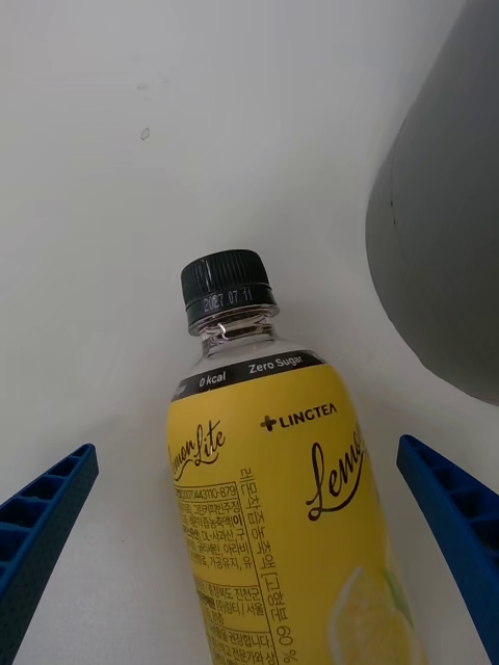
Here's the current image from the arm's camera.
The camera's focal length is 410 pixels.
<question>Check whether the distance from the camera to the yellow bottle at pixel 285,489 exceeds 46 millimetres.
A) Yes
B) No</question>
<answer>A</answer>
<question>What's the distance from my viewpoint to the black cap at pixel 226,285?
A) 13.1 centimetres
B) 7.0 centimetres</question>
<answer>A</answer>
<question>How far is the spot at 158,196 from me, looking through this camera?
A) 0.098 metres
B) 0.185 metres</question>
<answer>B</answer>
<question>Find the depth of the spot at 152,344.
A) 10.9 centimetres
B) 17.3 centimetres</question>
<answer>B</answer>
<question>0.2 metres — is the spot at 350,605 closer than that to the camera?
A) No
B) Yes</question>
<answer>B</answer>
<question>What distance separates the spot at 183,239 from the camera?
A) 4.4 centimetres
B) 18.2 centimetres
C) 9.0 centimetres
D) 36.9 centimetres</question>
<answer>B</answer>
